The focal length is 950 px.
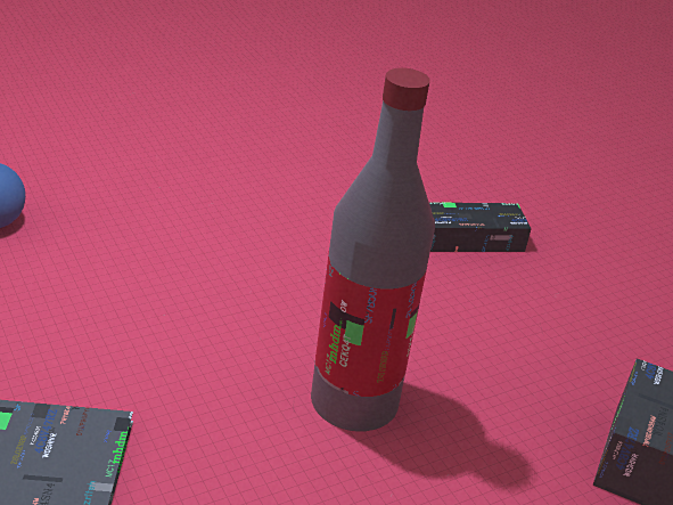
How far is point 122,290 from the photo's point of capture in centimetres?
89.9

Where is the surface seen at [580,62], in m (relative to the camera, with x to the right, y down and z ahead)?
(0.372, -0.290, 1.450)

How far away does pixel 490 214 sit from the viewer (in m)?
1.014

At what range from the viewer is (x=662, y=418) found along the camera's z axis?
2.443ft

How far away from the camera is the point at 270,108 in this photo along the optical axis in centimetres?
122.1

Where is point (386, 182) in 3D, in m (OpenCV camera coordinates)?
(0.035, -0.049, 0.666)

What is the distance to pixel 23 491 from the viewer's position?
68.7cm

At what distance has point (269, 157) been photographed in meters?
1.123

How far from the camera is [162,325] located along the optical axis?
86.5 cm

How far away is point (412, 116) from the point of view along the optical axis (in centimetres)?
64.2

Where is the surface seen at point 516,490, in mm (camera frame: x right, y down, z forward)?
(142, 188, 752)

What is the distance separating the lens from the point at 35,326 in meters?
0.846

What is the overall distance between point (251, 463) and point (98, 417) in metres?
0.126
